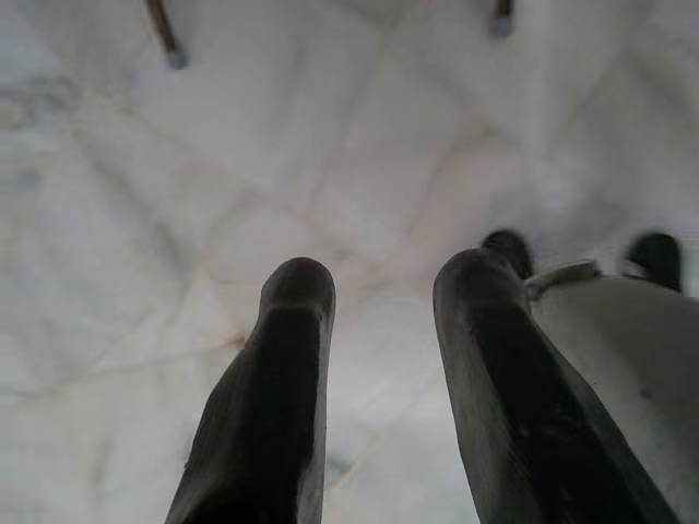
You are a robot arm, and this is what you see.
distance camera to the point at (45,100) ... 68.5 centimetres
measured depth of the point at (132,353) ... 70.7 centimetres
the point at (127,102) depth (from camera) ... 66.3 centimetres
